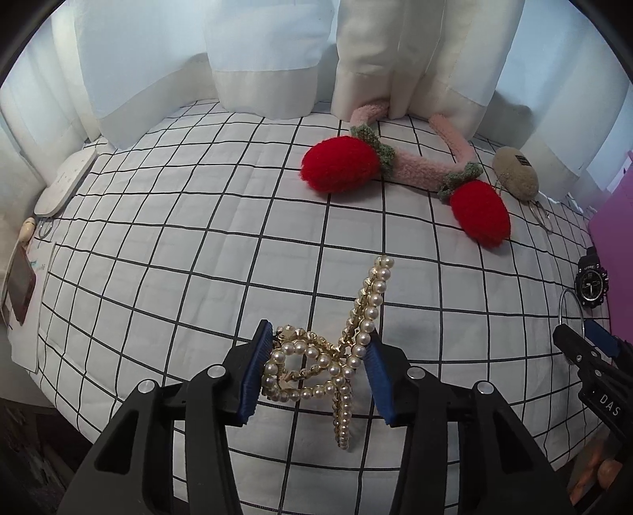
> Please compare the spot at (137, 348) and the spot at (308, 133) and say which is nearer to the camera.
the spot at (137, 348)
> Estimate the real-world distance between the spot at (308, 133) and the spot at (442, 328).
23.2 cm
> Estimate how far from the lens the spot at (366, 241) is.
18.4 cm
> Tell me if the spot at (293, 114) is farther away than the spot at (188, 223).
yes
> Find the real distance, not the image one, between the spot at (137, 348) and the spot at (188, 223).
11.2 cm
